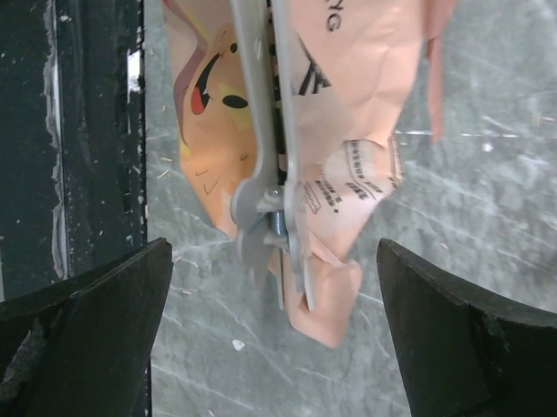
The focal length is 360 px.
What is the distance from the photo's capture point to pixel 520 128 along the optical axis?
0.834 ft

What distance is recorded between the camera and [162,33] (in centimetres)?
25.9

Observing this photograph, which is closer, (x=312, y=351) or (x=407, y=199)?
(x=407, y=199)

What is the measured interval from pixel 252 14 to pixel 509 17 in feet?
0.768

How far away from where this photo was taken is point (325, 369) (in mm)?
290

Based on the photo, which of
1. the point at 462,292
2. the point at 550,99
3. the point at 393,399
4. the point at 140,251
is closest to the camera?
the point at 462,292

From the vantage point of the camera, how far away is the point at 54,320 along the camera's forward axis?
7.6 cm

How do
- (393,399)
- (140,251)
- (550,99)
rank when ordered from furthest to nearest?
(393,399) → (550,99) → (140,251)

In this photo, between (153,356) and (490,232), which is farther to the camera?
(153,356)

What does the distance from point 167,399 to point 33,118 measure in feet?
0.810

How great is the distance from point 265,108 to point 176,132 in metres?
0.170

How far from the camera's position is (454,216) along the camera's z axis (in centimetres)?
26.6

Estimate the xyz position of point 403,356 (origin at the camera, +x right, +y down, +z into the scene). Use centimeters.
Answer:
(4.0, 4.7, 11.4)

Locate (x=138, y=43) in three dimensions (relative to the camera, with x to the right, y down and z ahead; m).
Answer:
(-0.103, -0.121, 0.261)

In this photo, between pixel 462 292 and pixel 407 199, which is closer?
pixel 462 292

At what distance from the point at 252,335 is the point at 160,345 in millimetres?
76

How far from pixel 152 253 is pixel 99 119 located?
0.615 ft

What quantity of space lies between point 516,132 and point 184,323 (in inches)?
11.50

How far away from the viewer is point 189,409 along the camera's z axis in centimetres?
30.2

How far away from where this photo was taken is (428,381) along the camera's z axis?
94 mm

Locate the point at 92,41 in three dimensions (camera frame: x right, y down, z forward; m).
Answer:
(-0.137, -0.123, 0.262)

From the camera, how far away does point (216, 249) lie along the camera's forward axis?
280mm

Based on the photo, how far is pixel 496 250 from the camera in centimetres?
26.8
